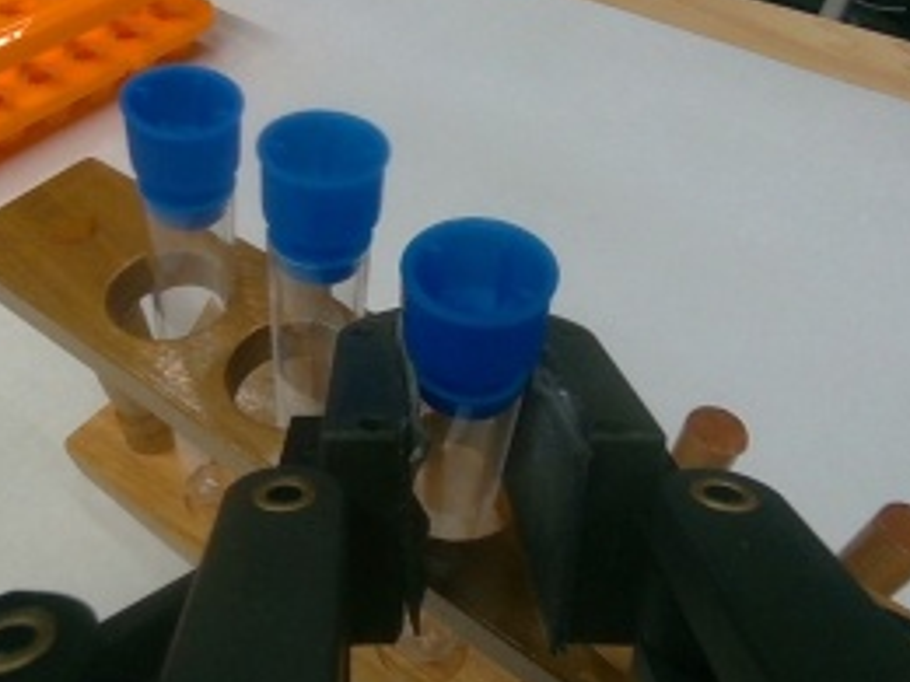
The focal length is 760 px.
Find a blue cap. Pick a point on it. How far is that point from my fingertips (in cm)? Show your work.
Where the fingertips would meet: pixel (443, 382), depth ≈ 11.2 cm
Blue cap: pixel (481, 271), depth ≈ 8.0 cm
Forward = object depth - fingertip depth = 8.0 - 11.2 = -3.2 cm
Right of the fingertips ≈ 0.2 cm
Down from the fingertips ≈ -1.4 cm
Straight-line distance = sqrt(forward^2 + right^2 + down^2) = sqrt((-3.2)^2 + 0.2^2 + (-1.4)^2) = 3.5 cm
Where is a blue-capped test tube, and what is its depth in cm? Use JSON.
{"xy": [180, 99], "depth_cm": 10.6}
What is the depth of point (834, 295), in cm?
24.8
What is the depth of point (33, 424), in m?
0.220
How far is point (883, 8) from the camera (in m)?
1.589
